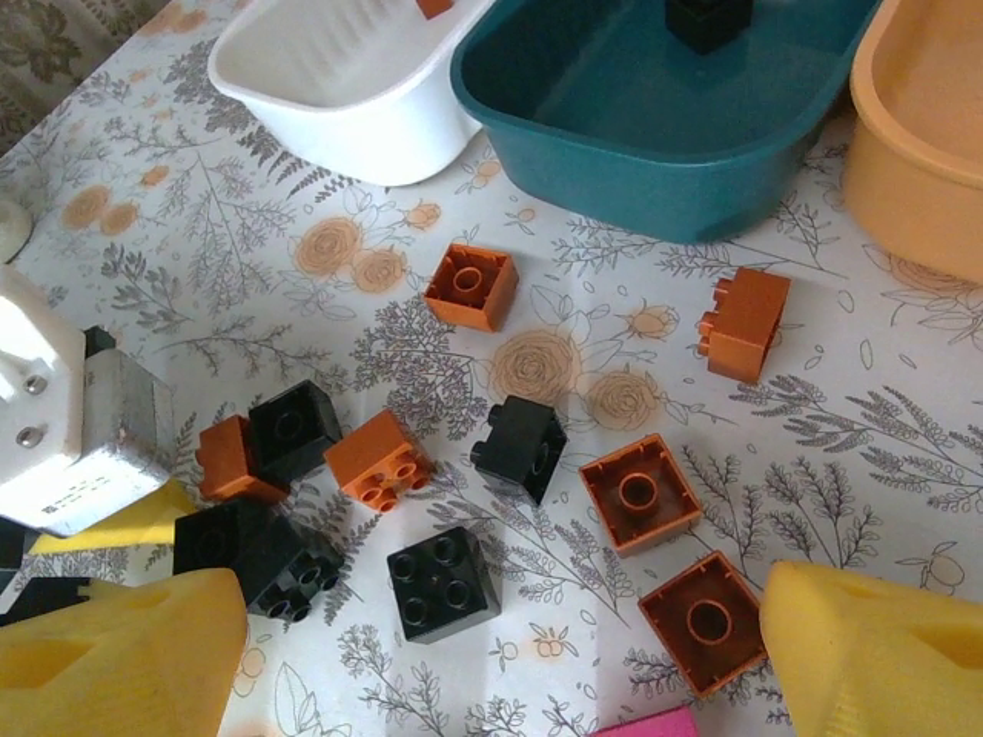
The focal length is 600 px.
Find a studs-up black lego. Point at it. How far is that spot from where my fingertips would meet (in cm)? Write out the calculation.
Where the fingertips would meet: pixel (503, 596), depth ≈ 9.3 cm
Studs-up black lego: pixel (443, 584), depth ≈ 21.2 cm
Ahead = object depth - fingertip depth = 21.2 - 9.3 = 11.9 cm
Right of the fingertips ≈ -2.0 cm
Down from the fingertips ≈ 4.1 cm
Distance = sqrt(ahead^2 + right^2 + down^2) = sqrt(11.9^2 + (-2.0)^2 + 4.1^2) = 12.7 cm
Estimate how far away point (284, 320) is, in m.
0.317
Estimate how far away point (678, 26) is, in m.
0.323
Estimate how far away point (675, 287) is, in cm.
26.4
